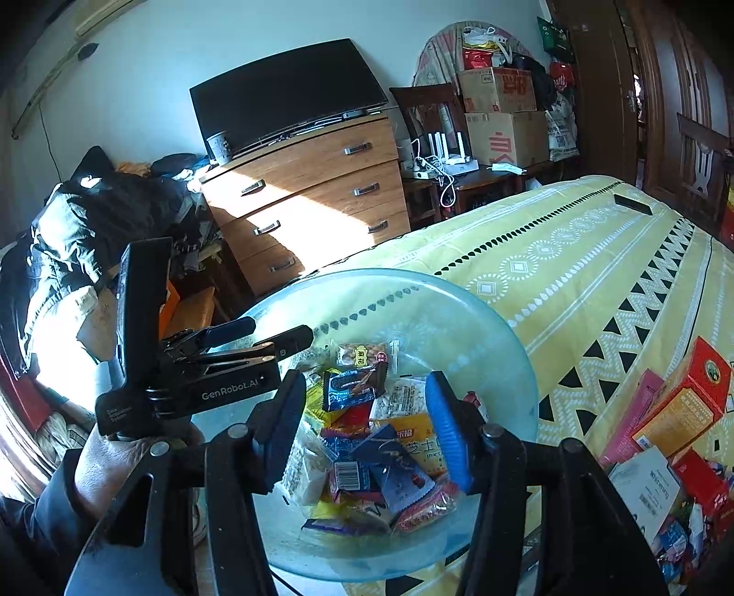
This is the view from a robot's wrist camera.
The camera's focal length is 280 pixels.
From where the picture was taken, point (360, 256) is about 24.1 inches away.
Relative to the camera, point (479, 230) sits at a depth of 23.5 inches.
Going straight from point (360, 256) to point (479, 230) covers 11.1 inches.
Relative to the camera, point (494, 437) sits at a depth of 3.0 inches.
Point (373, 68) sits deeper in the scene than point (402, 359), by 27.3 inches.
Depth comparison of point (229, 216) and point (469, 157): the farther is point (469, 157).
